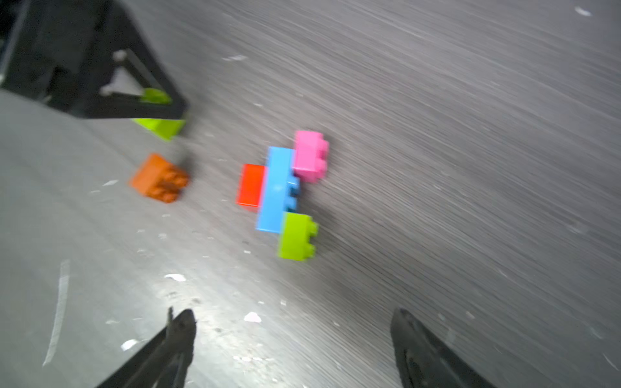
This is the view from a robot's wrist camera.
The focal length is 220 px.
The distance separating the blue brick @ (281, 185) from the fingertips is 9.1 centimeters.
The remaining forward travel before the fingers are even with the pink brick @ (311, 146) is 10.6 centimeters.
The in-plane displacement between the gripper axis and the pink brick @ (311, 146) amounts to 0.6 centimeters to the right and 4.4 centimeters up.
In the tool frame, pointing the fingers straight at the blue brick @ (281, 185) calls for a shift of 1.7 centimeters to the left and 2.1 centimeters up.
